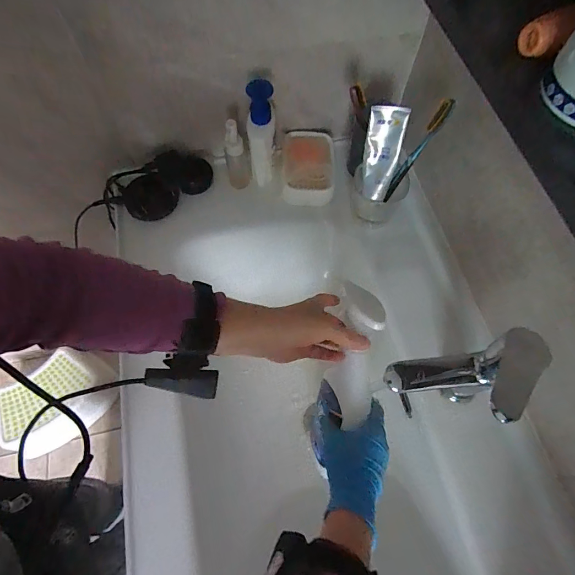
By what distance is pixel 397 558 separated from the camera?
0.47 metres

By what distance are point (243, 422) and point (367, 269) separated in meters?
0.33

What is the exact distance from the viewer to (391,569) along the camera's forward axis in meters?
0.46

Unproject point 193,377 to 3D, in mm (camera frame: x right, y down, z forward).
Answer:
(-92, 89, 355)

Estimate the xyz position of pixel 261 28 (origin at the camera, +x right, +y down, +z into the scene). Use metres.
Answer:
(-0.034, -0.338, 0.472)

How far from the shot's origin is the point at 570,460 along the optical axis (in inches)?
16.00

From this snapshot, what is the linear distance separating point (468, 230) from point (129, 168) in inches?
21.48

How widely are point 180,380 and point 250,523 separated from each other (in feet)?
1.11

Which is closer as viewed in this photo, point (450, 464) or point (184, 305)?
point (184, 305)

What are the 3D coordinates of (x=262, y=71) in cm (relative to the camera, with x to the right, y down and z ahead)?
(-3.6, -31.6, 53.0)

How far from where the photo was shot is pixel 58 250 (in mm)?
298

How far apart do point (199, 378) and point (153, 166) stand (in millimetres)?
411

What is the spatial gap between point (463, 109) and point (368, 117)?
0.12 metres

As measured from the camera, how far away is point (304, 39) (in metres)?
0.51

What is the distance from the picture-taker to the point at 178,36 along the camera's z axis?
44.5 centimetres

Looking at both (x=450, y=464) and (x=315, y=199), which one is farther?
(x=315, y=199)

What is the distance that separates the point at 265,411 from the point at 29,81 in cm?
59.5

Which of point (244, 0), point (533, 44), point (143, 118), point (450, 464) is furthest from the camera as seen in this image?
point (143, 118)

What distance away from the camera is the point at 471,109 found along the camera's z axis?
0.47m

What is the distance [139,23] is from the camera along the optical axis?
423mm

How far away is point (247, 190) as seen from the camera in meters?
0.63

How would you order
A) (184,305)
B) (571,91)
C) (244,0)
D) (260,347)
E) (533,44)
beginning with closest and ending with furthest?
(571,91) → (533,44) → (184,305) → (260,347) → (244,0)

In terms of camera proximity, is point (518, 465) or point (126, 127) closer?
point (518, 465)
